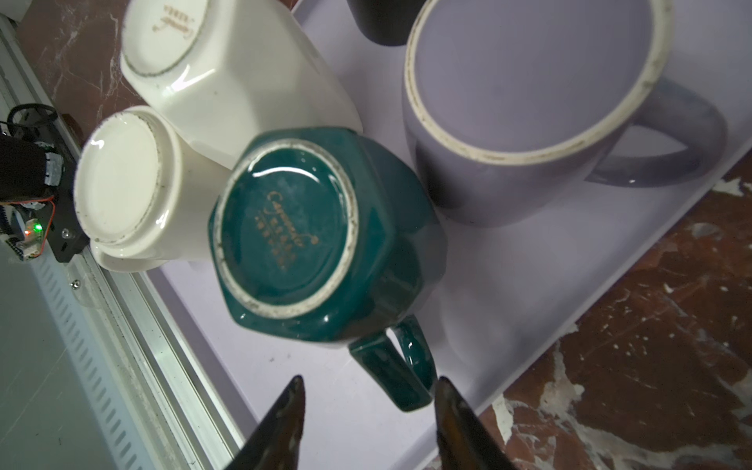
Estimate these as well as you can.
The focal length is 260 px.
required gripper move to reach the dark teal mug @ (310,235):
left: 2 centimeters, up: 6 centimeters and forward: 0 centimeters
